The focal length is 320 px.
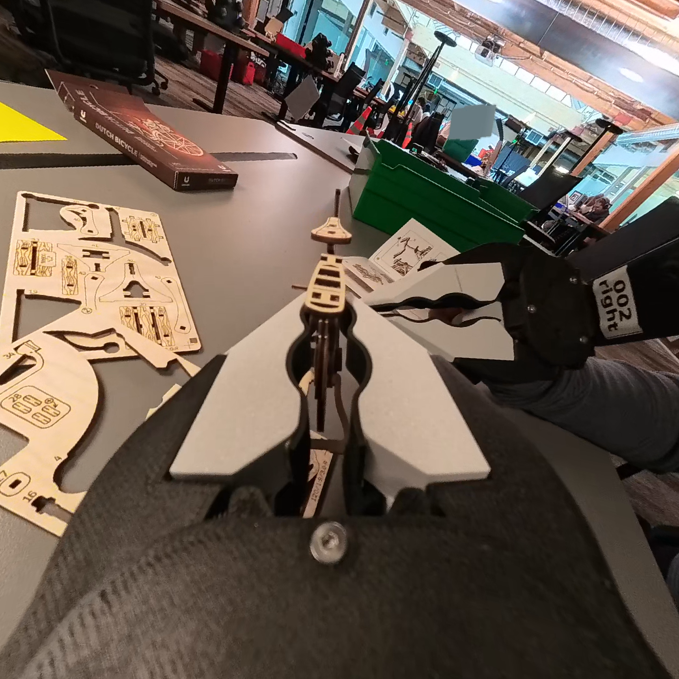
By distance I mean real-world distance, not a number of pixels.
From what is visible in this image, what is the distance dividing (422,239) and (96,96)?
1.402ft

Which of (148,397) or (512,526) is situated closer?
(512,526)

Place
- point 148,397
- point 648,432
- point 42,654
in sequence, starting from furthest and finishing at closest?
point 648,432 > point 148,397 > point 42,654

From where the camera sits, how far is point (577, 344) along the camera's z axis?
0.205m

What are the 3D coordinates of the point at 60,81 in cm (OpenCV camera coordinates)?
(-31.2, -29.1, 33.6)

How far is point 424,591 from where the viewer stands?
47mm

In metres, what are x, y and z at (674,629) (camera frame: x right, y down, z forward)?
(0.212, 0.183, 0.214)

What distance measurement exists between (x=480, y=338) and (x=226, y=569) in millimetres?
178

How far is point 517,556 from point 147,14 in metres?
2.416

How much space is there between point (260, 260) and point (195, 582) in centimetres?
28.5

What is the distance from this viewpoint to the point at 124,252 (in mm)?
226

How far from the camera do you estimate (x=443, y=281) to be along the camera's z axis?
19.1cm

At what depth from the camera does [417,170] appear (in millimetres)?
642

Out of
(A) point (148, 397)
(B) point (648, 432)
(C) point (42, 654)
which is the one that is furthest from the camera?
(B) point (648, 432)

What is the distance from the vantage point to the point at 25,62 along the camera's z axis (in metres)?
1.999

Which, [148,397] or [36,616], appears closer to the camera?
[36,616]

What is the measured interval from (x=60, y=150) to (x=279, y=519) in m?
0.401

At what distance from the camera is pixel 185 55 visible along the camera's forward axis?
12.892 feet

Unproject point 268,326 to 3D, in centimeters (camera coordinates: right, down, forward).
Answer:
(-2.4, -0.5, 10.8)

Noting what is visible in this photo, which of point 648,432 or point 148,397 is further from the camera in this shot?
point 648,432

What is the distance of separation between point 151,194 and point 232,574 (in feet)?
1.150

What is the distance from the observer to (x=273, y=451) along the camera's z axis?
6.9 cm

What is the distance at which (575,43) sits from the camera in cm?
430.7
